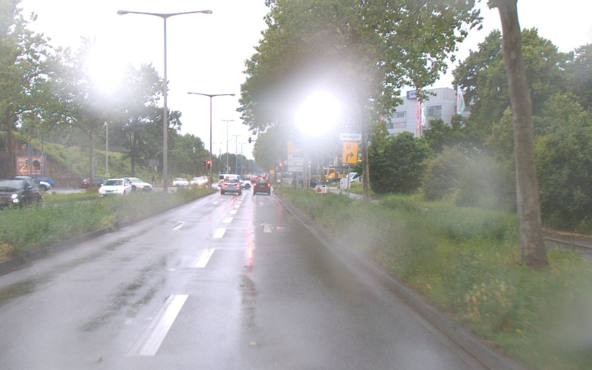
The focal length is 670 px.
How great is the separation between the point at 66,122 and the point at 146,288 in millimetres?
50187

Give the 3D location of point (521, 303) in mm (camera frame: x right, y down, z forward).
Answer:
(2076, 1038, 6243)

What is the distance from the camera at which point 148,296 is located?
338 inches

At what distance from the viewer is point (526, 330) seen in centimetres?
589

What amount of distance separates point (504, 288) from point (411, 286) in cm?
301

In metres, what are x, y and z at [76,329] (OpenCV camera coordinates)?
(-2.21, 1.39, 6.70)

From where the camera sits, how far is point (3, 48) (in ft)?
113

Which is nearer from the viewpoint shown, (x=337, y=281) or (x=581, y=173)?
(x=581, y=173)

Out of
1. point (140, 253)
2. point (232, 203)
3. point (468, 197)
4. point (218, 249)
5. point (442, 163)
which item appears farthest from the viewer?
point (232, 203)

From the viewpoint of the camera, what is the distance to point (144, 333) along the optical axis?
21.6ft

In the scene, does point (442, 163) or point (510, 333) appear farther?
point (442, 163)

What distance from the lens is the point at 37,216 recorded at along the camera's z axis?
14105 mm

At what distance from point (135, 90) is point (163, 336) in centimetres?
5366

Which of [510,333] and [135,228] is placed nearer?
[510,333]

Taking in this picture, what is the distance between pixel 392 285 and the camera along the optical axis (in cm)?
990

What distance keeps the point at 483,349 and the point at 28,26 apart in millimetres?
36346

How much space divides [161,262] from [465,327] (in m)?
6.86

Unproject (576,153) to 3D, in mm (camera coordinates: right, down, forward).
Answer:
(8461, -900, 20491)

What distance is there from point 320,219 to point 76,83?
3818 cm

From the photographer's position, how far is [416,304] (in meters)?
8.52

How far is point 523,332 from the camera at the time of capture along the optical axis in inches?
228

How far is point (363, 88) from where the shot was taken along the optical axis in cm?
2080

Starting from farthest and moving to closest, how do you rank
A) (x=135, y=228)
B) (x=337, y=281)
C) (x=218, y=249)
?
(x=337, y=281) > (x=135, y=228) > (x=218, y=249)
